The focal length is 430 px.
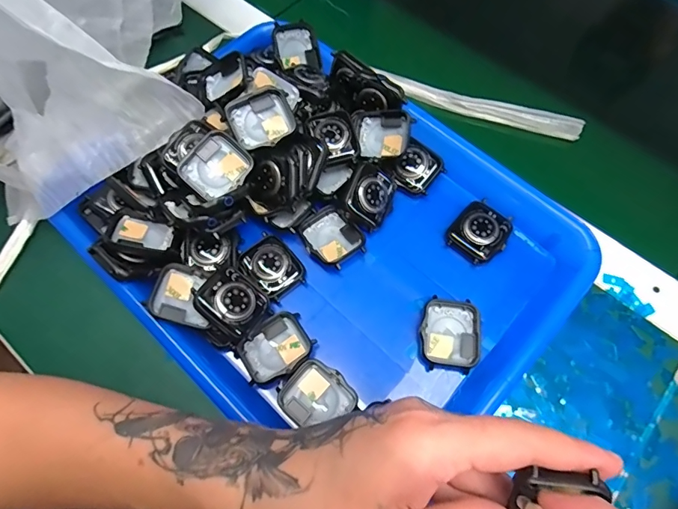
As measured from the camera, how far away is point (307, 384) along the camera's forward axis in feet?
0.908

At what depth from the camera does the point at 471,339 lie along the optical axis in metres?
0.285

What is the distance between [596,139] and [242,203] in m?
1.027

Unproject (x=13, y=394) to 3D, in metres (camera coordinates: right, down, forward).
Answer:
(-0.178, 0.077, 0.235)

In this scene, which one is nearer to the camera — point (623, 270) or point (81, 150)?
point (81, 150)

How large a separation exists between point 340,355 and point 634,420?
192mm

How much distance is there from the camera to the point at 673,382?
281mm

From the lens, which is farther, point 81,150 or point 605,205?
point 605,205

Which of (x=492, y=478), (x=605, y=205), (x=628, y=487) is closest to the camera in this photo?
(x=492, y=478)

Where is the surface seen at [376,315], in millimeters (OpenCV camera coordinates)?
(26, 42, 297)

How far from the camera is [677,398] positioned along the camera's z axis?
0.277 meters

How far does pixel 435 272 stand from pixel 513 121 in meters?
0.157

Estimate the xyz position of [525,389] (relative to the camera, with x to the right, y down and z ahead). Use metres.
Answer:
(0.122, 0.088, 0.279)

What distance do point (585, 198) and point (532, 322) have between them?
917 millimetres

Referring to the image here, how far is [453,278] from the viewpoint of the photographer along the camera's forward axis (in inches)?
12.06

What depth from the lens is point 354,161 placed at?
0.312 m

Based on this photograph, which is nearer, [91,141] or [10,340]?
[91,141]

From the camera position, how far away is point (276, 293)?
29.6 cm

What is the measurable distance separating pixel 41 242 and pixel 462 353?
0.317 meters

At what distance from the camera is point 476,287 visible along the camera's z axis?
0.304 meters

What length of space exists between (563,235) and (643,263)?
0.231ft

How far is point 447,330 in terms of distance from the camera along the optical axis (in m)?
0.288

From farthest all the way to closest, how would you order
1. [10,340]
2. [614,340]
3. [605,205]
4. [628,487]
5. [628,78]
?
1. [605,205]
2. [628,78]
3. [10,340]
4. [614,340]
5. [628,487]
